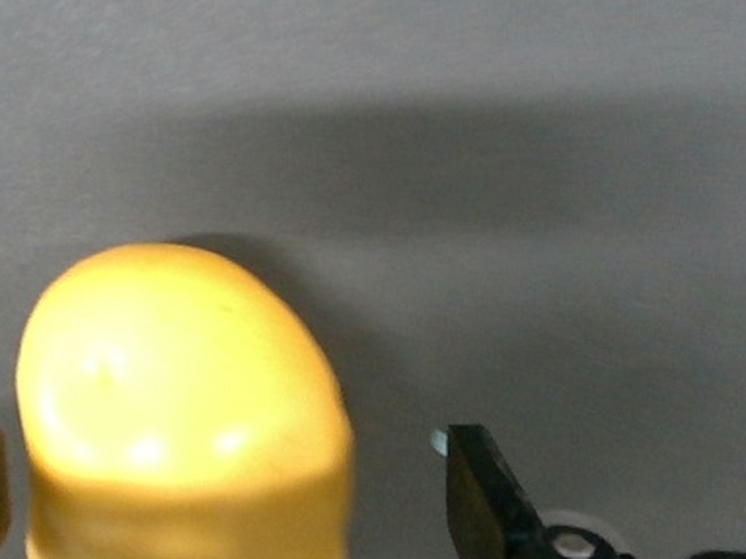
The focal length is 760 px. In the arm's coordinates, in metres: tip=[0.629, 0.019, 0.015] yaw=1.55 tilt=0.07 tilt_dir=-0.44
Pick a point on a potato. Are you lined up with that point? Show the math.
Potato: pixel (184, 439)
Going straight down, the gripper lands at: (229, 476)
Error right in the image ≈ -0.004 m
Error up in the image ≈ 0.026 m
Image right, in the arm's axes = (cos(yaw), sin(yaw)) = (cos(1.55), sin(1.55)) = (0.021, 1.000)
Image up, in the arm's axes = (-sin(yaw), cos(yaw)) = (-1.000, 0.021)
Move = error right × image right + error up × image up = -0.004 × (0.021, 1.000) + 0.026 × (-1.000, 0.021) = (-0.026, -0.003) m
Goal = tip + move = (0.629, 0.019) + (-0.026, -0.003) = (0.603, 0.016) m
Distance to move = √((-0.026)² + (-0.003)²) = 0.026 m
Lined up (within 0.02 m)? 0.026 ≥ 0.02, so no
